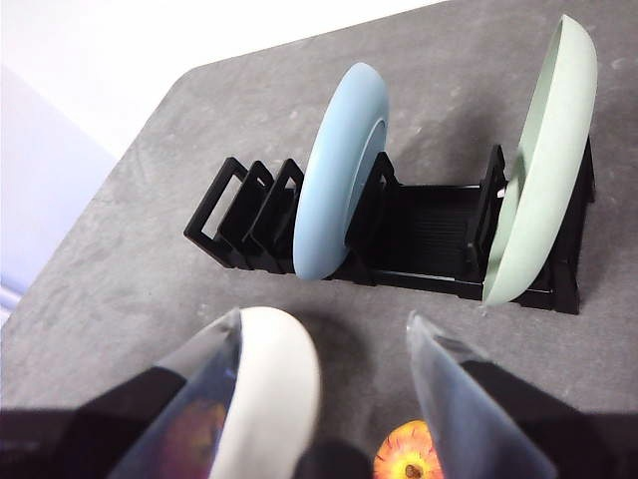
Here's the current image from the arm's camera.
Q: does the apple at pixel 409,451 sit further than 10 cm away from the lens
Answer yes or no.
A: Yes
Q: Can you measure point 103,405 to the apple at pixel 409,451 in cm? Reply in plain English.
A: Just about 25.2 cm.
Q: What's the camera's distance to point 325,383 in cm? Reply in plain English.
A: Somewhere near 41.6 cm.
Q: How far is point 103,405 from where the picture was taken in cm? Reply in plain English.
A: Maybe 8.0 cm.
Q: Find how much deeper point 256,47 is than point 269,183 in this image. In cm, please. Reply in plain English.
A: It's 34.0 cm farther away.
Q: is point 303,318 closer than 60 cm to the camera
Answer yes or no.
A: Yes
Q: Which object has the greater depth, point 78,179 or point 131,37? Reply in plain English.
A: It's point 78,179.
